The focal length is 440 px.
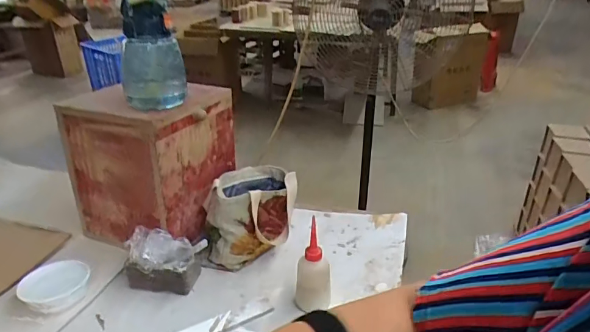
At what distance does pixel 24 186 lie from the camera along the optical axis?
129.2 centimetres

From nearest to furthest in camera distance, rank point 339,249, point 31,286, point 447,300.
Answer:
point 447,300
point 31,286
point 339,249

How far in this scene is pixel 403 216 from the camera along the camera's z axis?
1.01 metres

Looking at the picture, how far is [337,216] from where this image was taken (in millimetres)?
1042

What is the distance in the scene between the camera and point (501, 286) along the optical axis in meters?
0.25

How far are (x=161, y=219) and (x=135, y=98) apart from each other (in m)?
0.23

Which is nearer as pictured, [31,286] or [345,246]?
[31,286]

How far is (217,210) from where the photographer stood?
2.681 ft

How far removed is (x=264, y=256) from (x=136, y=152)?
0.33 metres

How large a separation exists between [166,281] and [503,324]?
684 millimetres

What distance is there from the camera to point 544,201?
54.16 inches

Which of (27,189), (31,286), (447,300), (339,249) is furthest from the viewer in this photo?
(27,189)

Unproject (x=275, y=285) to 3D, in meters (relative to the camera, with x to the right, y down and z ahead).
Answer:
(-0.038, 0.238, 0.879)

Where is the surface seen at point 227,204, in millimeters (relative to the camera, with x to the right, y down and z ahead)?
(-125, 70, 810)

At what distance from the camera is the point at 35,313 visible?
750 millimetres

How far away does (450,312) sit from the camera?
0.27 metres

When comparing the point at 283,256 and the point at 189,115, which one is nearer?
the point at 189,115

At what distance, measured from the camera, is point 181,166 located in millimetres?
852

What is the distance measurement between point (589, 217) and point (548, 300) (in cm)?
4.7

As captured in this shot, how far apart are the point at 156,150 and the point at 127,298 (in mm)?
277

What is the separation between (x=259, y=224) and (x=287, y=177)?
11.1cm

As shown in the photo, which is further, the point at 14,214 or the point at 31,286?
the point at 14,214

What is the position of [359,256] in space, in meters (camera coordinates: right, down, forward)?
(0.135, 0.188, 0.913)
